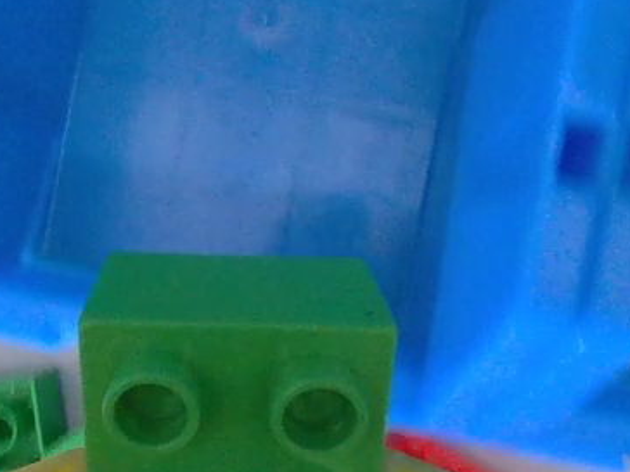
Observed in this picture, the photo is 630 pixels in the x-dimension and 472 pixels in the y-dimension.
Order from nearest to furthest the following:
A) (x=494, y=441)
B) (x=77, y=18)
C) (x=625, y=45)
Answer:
(x=625, y=45) → (x=494, y=441) → (x=77, y=18)

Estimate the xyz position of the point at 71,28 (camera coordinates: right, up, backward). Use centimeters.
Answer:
(-8.2, 7.0, -22.1)

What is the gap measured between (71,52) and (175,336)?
188 mm

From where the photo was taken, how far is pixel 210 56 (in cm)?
23.0

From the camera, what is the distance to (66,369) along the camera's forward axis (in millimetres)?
231

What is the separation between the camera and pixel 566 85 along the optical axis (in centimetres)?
12.2

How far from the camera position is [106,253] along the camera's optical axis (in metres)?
0.23

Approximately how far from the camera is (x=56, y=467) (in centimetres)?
8.0

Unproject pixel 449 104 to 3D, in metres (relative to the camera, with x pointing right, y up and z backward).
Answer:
(0.042, 0.042, -0.225)

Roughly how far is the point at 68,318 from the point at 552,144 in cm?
12.6

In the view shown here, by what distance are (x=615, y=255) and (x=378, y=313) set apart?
0.07m

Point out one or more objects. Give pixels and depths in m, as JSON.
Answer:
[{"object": "green brick", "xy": [234, 434], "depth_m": 0.070}]

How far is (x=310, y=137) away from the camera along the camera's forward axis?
23.0 centimetres

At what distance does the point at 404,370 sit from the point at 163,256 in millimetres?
113

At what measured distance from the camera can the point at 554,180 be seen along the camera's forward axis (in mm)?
122

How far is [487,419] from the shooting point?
0.525ft

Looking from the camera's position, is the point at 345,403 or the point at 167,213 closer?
the point at 345,403

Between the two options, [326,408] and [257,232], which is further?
[257,232]
